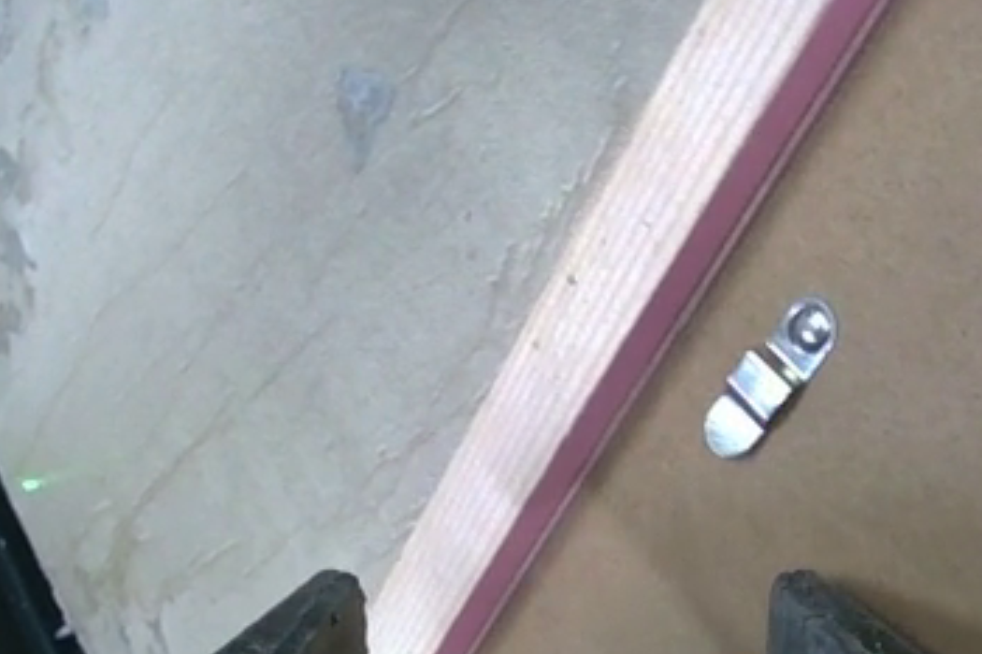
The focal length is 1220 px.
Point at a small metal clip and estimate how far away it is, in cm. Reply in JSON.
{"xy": [770, 377], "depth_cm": 15.4}
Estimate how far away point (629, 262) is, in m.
0.153
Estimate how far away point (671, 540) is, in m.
0.172
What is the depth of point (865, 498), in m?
0.150
